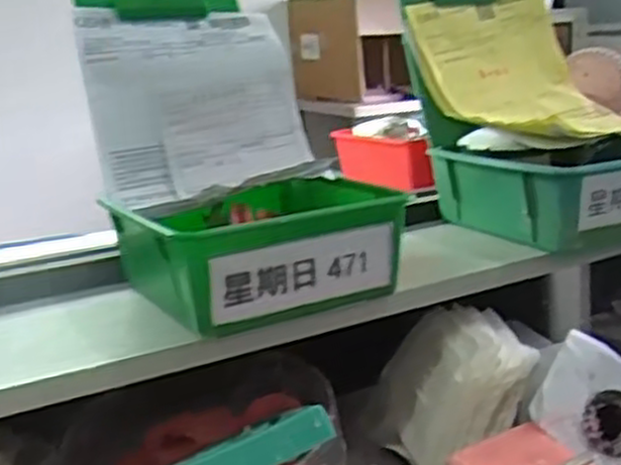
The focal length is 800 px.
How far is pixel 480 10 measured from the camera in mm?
764

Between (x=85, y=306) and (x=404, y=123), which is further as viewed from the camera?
(x=404, y=123)

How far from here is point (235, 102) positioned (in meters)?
0.61

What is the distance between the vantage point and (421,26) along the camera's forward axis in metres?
0.73

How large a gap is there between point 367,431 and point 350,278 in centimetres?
16.9

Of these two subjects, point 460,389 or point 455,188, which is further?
point 455,188

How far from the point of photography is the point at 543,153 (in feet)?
2.17

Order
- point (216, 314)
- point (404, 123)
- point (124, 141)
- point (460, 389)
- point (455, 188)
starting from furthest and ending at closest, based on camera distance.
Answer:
1. point (404, 123)
2. point (455, 188)
3. point (124, 141)
4. point (460, 389)
5. point (216, 314)

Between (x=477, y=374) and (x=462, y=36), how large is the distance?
362 millimetres

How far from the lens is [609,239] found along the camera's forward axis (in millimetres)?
591

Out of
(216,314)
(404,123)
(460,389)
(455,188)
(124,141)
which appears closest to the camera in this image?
(216,314)

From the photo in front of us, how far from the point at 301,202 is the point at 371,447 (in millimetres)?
196

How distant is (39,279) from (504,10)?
490mm

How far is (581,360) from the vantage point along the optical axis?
0.48 m

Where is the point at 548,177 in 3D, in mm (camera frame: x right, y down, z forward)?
(172, -40, 571)

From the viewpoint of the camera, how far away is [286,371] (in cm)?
61.5

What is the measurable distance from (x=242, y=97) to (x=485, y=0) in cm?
29.1

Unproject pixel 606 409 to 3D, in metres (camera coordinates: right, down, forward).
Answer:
(0.181, 0.108, 0.475)

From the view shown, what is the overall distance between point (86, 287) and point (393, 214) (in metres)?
0.24

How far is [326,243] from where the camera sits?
0.47m

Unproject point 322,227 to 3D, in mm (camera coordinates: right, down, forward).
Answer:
(7, -3, 469)

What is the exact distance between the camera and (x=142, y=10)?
0.62 metres

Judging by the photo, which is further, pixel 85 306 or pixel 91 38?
pixel 91 38
